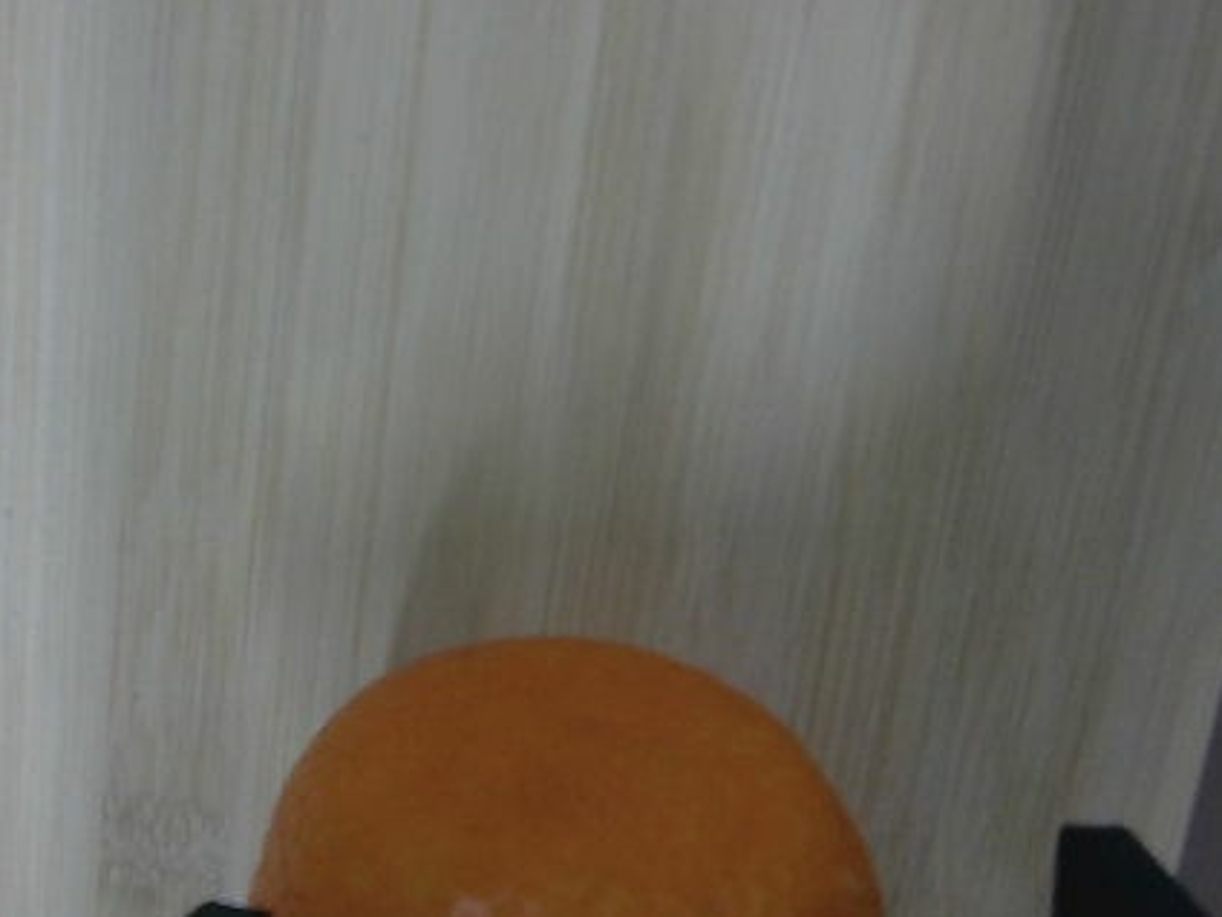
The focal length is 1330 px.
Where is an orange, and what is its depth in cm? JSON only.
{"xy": [583, 875], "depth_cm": 11.9}
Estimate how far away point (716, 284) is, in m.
0.160
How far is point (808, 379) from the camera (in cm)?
16.1
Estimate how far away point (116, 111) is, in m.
0.166
